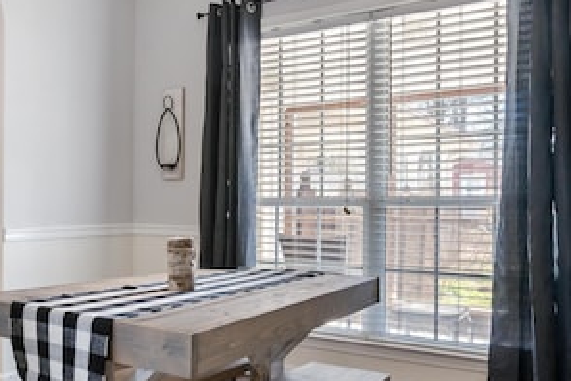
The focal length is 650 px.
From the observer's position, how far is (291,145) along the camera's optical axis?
148 inches

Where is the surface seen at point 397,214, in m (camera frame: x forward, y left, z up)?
(3.49, -0.55, -0.13)

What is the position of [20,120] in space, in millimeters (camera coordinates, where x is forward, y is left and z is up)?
(3283, 1406, 377)

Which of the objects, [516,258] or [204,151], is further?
[204,151]

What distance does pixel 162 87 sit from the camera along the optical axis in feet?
13.4

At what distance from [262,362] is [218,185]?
5.41 ft

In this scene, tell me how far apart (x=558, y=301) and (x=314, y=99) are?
5.07 ft

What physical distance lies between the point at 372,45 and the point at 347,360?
5.45 ft

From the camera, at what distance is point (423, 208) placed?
3.43 metres

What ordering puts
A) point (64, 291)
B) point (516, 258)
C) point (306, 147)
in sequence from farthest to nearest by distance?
point (306, 147)
point (516, 258)
point (64, 291)

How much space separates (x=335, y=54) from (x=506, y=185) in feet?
3.71

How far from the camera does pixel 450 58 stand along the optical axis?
11.1ft

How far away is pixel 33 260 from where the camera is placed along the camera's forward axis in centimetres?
337

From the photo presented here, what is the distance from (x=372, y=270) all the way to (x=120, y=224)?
161cm

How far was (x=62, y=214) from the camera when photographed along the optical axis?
3.60 metres

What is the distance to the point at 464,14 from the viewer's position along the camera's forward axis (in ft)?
11.0

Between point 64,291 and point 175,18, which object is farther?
point 175,18

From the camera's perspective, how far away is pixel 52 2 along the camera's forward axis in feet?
11.6

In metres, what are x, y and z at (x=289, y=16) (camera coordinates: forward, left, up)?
(3.72, 0.00, 0.96)

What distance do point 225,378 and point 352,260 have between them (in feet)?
4.99

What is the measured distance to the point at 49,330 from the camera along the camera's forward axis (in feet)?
4.72

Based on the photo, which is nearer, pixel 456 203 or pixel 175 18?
pixel 456 203

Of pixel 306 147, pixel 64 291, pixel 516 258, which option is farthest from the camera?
pixel 306 147
